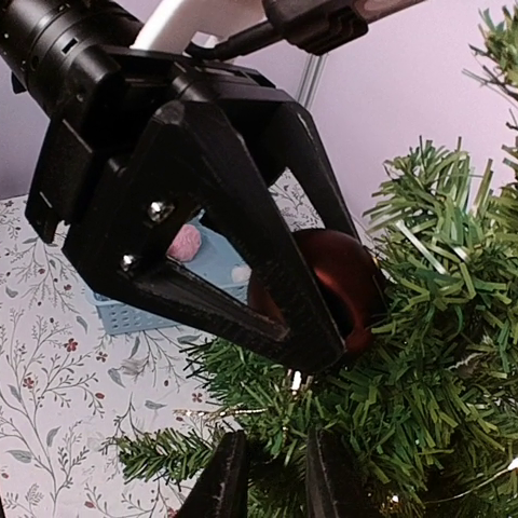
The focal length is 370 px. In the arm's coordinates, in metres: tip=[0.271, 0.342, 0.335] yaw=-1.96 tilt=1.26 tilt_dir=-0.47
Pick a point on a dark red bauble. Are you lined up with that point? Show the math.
Dark red bauble: at (351, 281)
Where the gripper would land, going straight down: below the image
Error right in the image ≈ 0.017 m
Error up in the image ≈ 0.040 m
Image right, in the arm's axes = (cos(yaw), sin(yaw)) = (cos(-1.96), sin(-1.96)) = (-0.379, -0.925)
Image up, in the arm's axes = (-sin(yaw), cos(yaw)) = (0.925, -0.379)
Move = error right × image right + error up × image up = 0.017 × (-0.379, -0.925) + 0.040 × (0.925, -0.379) = (0.031, -0.031) m
Goal = tip + move = (0.271, 0.342) + (0.031, -0.031) = (0.302, 0.311) m
Length of the move = √(0.031² + (-0.031)²) = 0.044 m
Lined up (within 0.02 m)? 0.044 ≥ 0.02, so no
